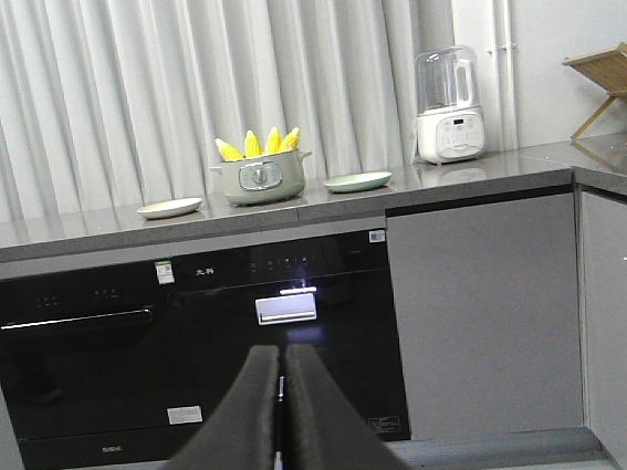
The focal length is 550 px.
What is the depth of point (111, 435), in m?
1.66
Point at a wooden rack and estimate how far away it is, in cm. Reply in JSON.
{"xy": [606, 76], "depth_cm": 174.2}
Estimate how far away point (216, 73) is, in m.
2.02
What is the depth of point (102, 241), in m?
1.53
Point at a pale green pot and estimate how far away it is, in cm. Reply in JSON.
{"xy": [257, 180], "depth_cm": 151.9}
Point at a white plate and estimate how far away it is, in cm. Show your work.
Position in the image: (168, 206)
Edge pixels: (139, 213), (200, 204)
Size in pixels = √((200 − 139)² + (213 − 204)²) = 62 px
Physical size ≈ 20.0 cm
Depth = focal length × physical size / size in pixels = 550 × 20.0 / 62 = 177.4 cm
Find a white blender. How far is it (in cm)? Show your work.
Position in the image: (450, 107)
Edge pixels: (449, 47), (449, 162)
Size in pixels = 162 − 47 = 115 px
Physical size ≈ 36.8 cm
Depth = focal length × physical size / size in pixels = 550 × 36.8 / 115 = 176.0 cm
